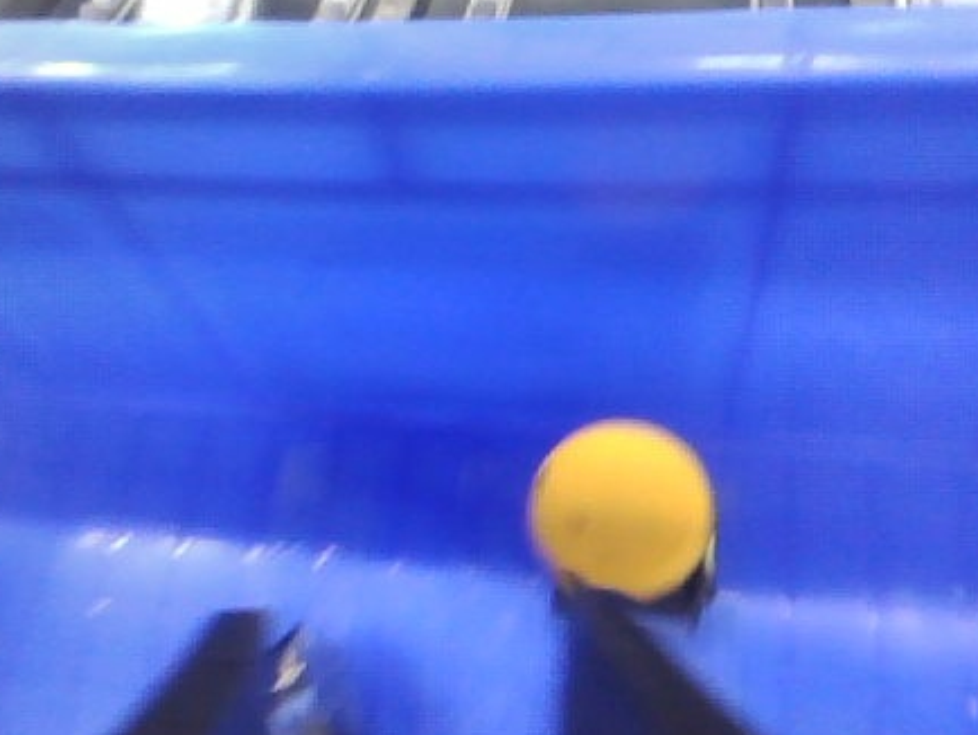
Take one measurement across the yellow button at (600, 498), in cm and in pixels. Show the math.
Physical span ≈ 3.7 cm
Opposite edges: (536, 480), (713, 531)
Span in the image = √((713 − 536)² + (531 − 480)²) = 184 px
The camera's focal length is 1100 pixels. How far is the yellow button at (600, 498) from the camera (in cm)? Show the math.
Depth = focal length × physical span ÷ span in the image = 1100 × 3.7 ÷ 184 = 22.1 cm
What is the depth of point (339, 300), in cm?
26.5
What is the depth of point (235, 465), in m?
0.327
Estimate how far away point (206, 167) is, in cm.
22.2
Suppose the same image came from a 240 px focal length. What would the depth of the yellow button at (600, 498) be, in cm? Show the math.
Depth = focal length × physical span ÷ span in the image = 240 × 3.7 ÷ 184 = 4.8 cm
